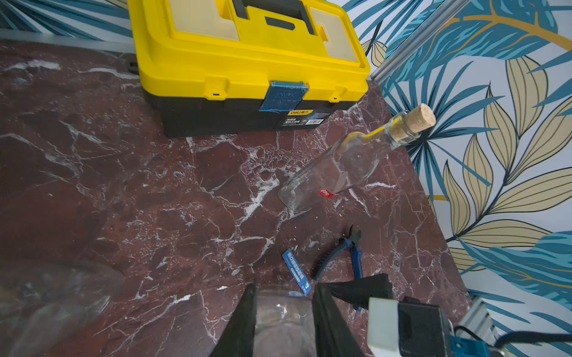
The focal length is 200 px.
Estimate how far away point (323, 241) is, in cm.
41.5
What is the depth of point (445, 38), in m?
0.572
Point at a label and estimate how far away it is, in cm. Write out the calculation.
Pixel: (295, 268)
Endpoints: (285, 252), (308, 292)
Apparent span = sqrt((308 - 285)**2 + (292 - 252)**2) = 46 px
Actual span ~ 8.0 cm
Distance = focal length * actual span / apparent span = 200 * 8.0 / 46 = 34.8 cm
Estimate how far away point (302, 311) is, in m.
0.074
